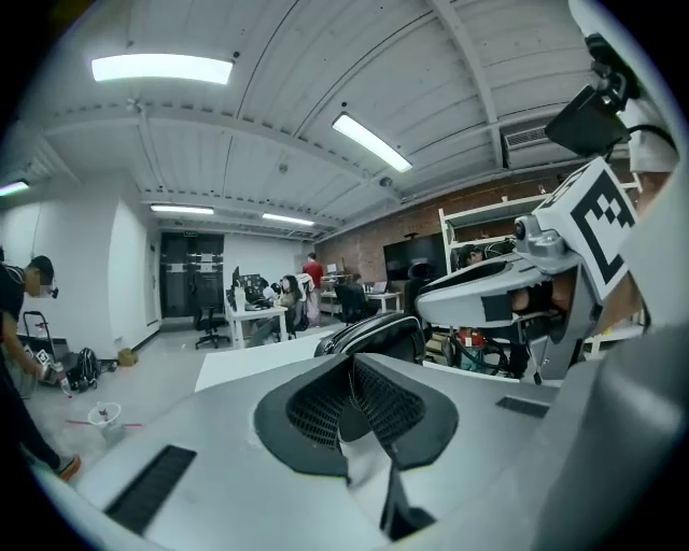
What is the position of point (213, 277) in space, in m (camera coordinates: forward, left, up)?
(3.340, 3.226, -0.008)

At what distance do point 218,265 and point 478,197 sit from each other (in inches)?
218.93

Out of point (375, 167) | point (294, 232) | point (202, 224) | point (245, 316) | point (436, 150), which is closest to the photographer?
point (245, 316)

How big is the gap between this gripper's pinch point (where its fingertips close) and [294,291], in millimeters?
1991

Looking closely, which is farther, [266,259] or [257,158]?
[266,259]

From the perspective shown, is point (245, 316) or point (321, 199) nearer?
point (245, 316)

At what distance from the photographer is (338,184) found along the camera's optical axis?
2.800m

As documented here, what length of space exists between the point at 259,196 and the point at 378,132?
2.541 m

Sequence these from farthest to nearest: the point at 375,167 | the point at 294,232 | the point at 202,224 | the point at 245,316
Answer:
the point at 294,232 > the point at 202,224 > the point at 375,167 > the point at 245,316

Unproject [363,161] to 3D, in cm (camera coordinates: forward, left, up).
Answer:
(217.3, -27.7, 176.5)

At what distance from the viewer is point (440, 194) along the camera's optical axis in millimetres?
2419

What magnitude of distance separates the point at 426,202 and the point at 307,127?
2.305 m

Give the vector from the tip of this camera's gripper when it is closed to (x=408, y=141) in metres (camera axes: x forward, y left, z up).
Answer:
(1.606, -0.839, 1.870)

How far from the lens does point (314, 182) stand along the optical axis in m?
2.689

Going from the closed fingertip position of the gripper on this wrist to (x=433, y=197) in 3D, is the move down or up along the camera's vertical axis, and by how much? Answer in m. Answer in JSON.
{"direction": "up", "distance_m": 1.476}

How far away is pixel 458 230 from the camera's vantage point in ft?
7.326

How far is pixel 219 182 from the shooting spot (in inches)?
86.48

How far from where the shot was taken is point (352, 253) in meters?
4.123

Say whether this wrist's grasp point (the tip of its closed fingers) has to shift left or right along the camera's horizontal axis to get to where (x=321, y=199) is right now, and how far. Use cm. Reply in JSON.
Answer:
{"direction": "left", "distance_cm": 53.0}

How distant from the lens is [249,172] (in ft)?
7.070

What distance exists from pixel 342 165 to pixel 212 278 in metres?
3.817

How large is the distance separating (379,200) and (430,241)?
1667 millimetres

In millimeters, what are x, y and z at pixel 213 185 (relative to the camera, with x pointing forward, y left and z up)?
(2244, 2402, 1669)

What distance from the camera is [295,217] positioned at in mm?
3481

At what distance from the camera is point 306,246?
492.0 cm

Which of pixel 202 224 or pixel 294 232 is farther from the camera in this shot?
pixel 294 232

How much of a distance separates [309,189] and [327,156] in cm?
116.5
